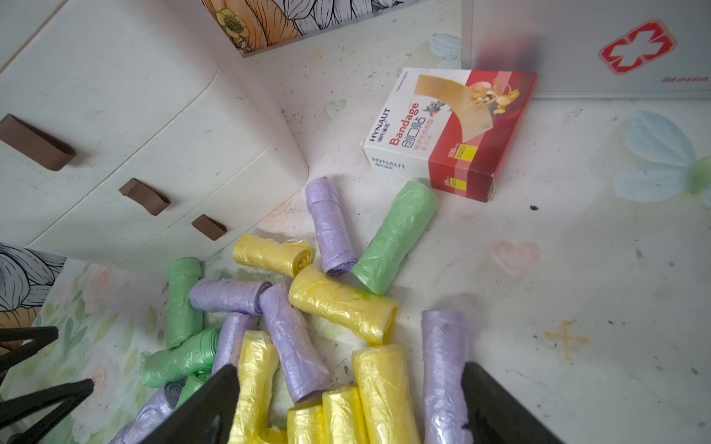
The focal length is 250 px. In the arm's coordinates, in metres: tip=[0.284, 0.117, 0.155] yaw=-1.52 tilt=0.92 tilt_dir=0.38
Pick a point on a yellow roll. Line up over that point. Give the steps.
Yellow roll: at (379, 363)
Going straight down, the gripper lands at: (415, 356)
Gap right in the image ≈ -0.024 m
Gap up in the image ≈ -0.004 m
Image right, in the arm's axes = (cos(yaw), sin(yaw)) = (cos(-1.52), sin(-1.52)) = (0.051, -0.999)
Image up, in the arm's axes = (-sin(yaw), cos(yaw)) = (0.999, 0.051)
Move = gap right × image right + gap up × image up = -0.024 × (0.051, -0.999) + (-0.004) × (0.999, 0.051) = (-0.005, 0.024) m
Target = tip + move = (0.284, 0.117) + (-0.005, 0.024) = (0.279, 0.141) m
Distance to move = √((-0.005)² + 0.024²) = 0.025 m
Already lined up (within 0.02 m)? 0.025 ≥ 0.02, so no
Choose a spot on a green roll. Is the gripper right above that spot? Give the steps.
Green roll: at (413, 208)
Going straight down, the gripper lands at: (415, 356)
Gap right in the image ≈ 0.014 m
Gap up in the image ≈ 0.118 m
Image right, in the arm's axes = (cos(yaw), sin(yaw)) = (cos(-1.52), sin(-1.52)) = (0.051, -0.999)
Image up, in the arm's axes = (-sin(yaw), cos(yaw)) = (0.999, 0.051)
Move = gap right × image right + gap up × image up = 0.014 × (0.051, -0.999) + 0.118 × (0.999, 0.051) = (0.119, -0.008) m
Target = tip + move = (0.284, 0.117) + (0.119, -0.008) = (0.403, 0.109) m
Distance to move = √(0.119² + (-0.008)²) = 0.119 m
Lined up (within 0.02 m)? 0.119 ≥ 0.02, so no
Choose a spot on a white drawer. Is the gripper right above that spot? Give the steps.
White drawer: at (112, 68)
Going straight down, the gripper lands at: (415, 356)
Gap right in the image ≈ -0.160 m
Gap up in the image ≈ 0.174 m
Image right, in the arm's axes = (cos(yaw), sin(yaw)) = (cos(-1.52), sin(-1.52)) = (0.051, -0.999)
Image up, in the arm's axes = (-sin(yaw), cos(yaw)) = (0.999, 0.051)
Move = gap right × image right + gap up × image up = -0.160 × (0.051, -0.999) + 0.174 × (0.999, 0.051) = (0.166, 0.169) m
Target = tip + move = (0.284, 0.117) + (0.166, 0.169) = (0.450, 0.286) m
Distance to move = √(0.166² + 0.169²) = 0.237 m
Lined up (within 0.02 m)? 0.237 ≥ 0.02, so no
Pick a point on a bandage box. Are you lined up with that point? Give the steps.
Bandage box: at (443, 131)
Going straight down, the gripper lands at: (415, 356)
Gap right in the image ≈ 0.049 m
Gap up in the image ≈ 0.184 m
Image right, in the arm's axes = (cos(yaw), sin(yaw)) = (cos(-1.52), sin(-1.52)) = (0.051, -0.999)
Image up, in the arm's axes = (-sin(yaw), cos(yaw)) = (0.999, 0.051)
Move = gap right × image right + gap up × image up = 0.049 × (0.051, -0.999) + 0.184 × (0.999, 0.051) = (0.186, -0.040) m
Target = tip + move = (0.284, 0.117) + (0.186, -0.040) = (0.470, 0.077) m
Distance to move = √(0.186² + (-0.040)²) = 0.190 m
Lined up (within 0.02 m)? 0.190 ≥ 0.02, so no
